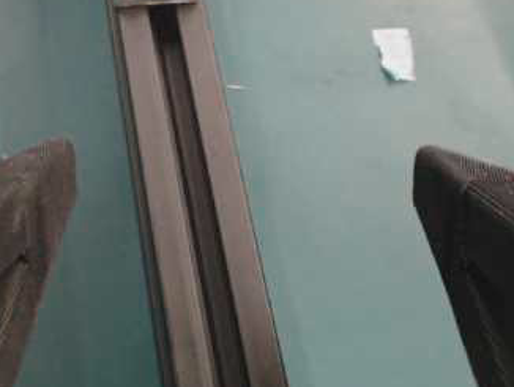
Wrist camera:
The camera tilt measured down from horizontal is 57°.
